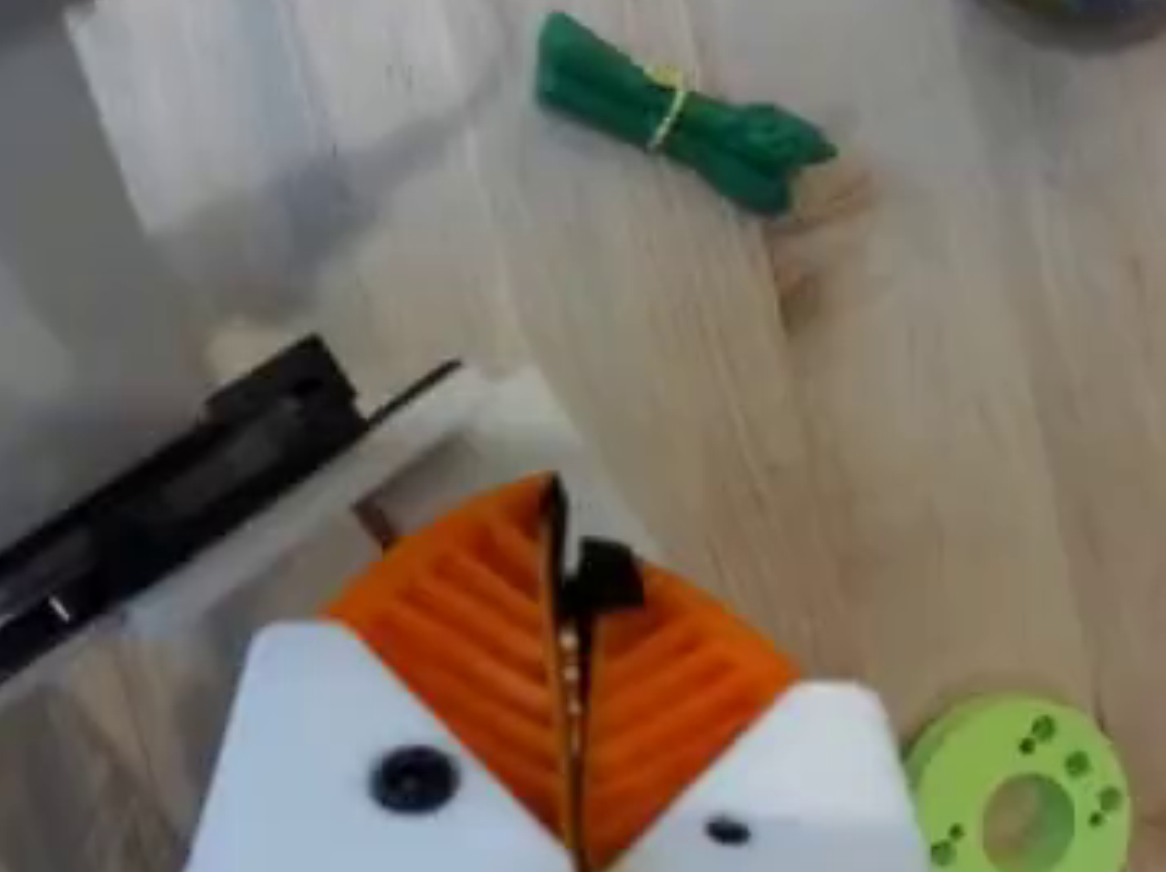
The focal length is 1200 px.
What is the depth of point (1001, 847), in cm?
43.6
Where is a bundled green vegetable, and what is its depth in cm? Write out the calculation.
Pixel: (746, 142)
Endpoints: (541, 47), (795, 174)
Apparent size = sqrt((795 - 541)**2 + (174 - 47)**2) = 284 px
Physical size ~ 9.3 cm
Distance from the camera = focal length * physical size / apparent size = 1200 * 9.3 / 284 = 39.3 cm
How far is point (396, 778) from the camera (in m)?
0.14
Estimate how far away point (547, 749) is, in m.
0.16
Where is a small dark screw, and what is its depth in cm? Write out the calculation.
Pixel: (413, 775)
Endpoints: (373, 778), (458, 778)
Apparent size = 458 - 373 = 85 px
Physical size ~ 1.0 cm
Distance from the camera = focal length * physical size / apparent size = 1200 * 1.0 / 85 = 14.1 cm
